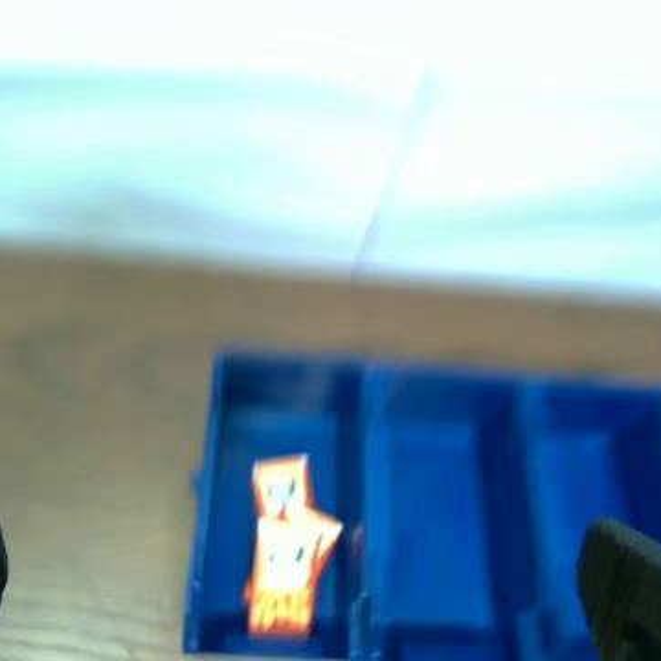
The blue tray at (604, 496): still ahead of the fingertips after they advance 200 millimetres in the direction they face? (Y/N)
Y.
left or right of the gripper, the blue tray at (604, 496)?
Right.
